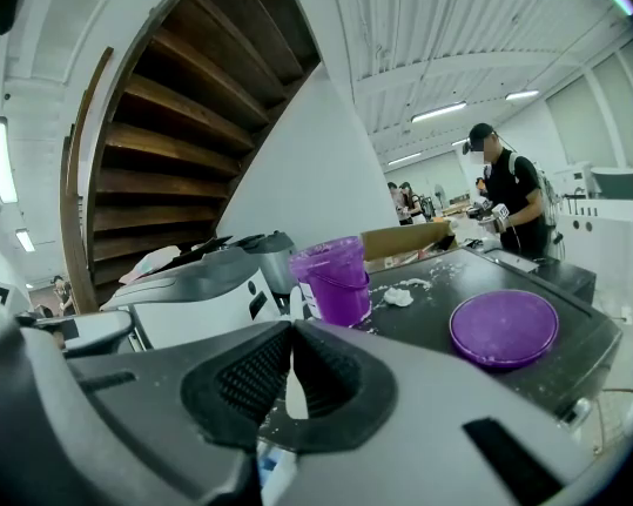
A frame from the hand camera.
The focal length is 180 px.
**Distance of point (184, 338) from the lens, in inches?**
Roughly 15.3 in.

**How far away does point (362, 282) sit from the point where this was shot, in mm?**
About 354 mm from the camera.

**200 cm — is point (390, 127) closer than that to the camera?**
No.

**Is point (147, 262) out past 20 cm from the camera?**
Yes.

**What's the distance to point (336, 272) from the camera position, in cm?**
The depth is 32.6 cm.

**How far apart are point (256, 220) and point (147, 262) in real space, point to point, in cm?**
Around 123.0 cm.

